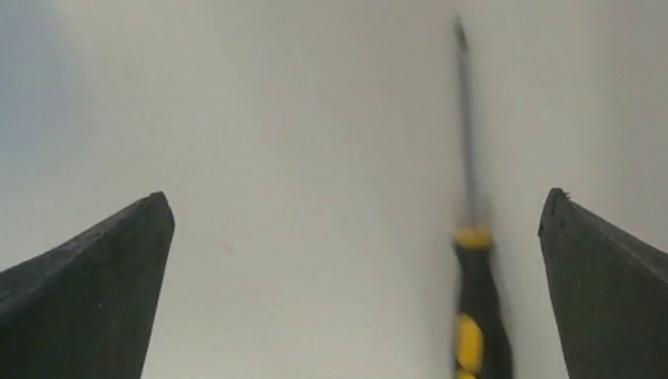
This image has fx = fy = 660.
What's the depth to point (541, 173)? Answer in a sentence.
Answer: It's 32 cm away.
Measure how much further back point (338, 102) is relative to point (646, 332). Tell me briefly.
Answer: About 23 cm further away.
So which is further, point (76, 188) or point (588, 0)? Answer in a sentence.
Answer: Point (76, 188) is deeper.
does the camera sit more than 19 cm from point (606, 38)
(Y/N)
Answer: Y
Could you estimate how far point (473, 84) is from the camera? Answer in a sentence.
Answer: I'd estimate 31 cm.
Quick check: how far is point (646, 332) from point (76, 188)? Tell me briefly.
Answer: Straight line: 33 cm.
